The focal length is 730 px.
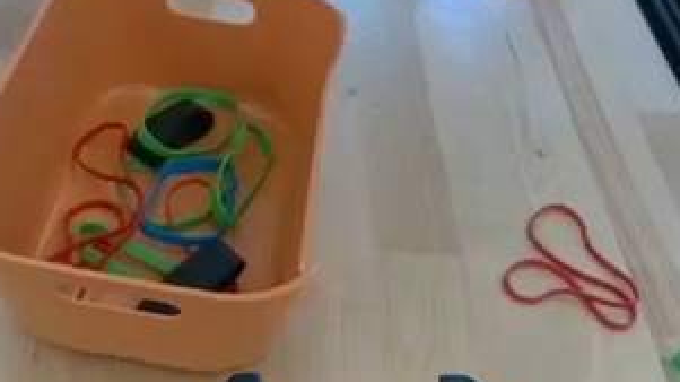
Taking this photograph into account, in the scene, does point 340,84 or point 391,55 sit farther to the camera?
point 391,55

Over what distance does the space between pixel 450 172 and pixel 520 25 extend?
6.98 inches

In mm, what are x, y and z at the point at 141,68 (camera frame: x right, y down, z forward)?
(-114, -69, 418)

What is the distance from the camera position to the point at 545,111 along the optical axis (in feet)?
1.63

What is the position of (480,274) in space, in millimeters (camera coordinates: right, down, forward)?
(71, 44, 387)

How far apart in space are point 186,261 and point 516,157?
0.741 feet

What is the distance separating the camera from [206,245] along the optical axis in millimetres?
329

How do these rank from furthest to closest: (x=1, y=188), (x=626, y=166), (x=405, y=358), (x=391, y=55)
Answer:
(x=391, y=55), (x=626, y=166), (x=405, y=358), (x=1, y=188)

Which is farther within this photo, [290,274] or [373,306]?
[373,306]

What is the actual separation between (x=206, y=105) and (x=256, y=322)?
0.605ft

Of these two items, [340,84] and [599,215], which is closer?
[599,215]

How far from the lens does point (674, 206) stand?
0.46 m

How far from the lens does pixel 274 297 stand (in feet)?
0.84

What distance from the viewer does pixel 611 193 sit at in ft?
1.49

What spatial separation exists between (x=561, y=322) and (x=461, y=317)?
2.05 inches

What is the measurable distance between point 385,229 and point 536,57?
0.21m

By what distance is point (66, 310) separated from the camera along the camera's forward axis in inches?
10.67

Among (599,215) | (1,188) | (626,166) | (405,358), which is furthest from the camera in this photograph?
(626,166)

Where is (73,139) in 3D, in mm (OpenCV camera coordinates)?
(-143, -28, 385)

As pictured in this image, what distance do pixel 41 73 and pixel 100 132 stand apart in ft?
0.20

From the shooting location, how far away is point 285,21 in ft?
1.31

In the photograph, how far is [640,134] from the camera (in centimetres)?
49.8

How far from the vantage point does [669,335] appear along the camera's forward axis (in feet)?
1.26
